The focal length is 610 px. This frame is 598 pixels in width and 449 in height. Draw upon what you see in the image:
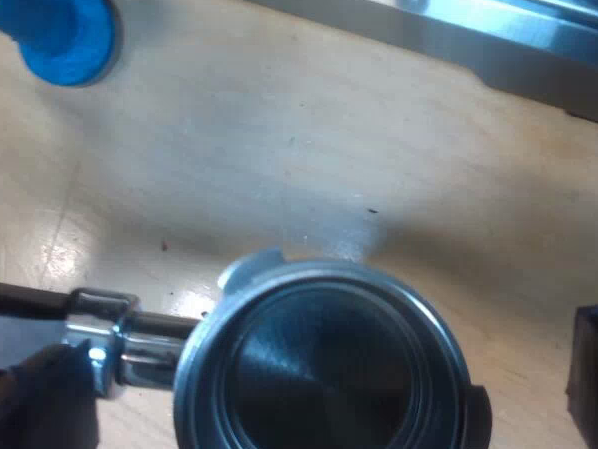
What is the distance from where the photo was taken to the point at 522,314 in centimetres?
26.3

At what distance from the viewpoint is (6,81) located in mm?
318

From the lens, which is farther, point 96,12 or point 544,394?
point 96,12

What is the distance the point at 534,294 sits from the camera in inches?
10.30

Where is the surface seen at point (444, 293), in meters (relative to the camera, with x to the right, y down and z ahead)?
(0.065, 0.031, 0.270)

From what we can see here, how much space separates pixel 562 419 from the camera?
25.8 centimetres

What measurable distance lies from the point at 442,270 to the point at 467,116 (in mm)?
69

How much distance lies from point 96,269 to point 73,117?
3.01 inches

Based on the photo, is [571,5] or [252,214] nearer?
[571,5]

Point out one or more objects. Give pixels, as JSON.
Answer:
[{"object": "round steel basket", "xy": [322, 371]}]

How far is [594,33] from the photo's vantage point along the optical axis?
205 millimetres

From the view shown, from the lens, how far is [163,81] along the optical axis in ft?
0.983

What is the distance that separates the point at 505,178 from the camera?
0.265 metres

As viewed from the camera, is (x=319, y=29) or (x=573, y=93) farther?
(x=319, y=29)

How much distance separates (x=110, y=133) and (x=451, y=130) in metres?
0.164

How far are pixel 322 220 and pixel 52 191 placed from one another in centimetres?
13.8

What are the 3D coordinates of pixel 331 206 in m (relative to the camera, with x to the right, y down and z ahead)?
(0.015, -0.008, 0.281)

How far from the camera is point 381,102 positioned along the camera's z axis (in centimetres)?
27.7
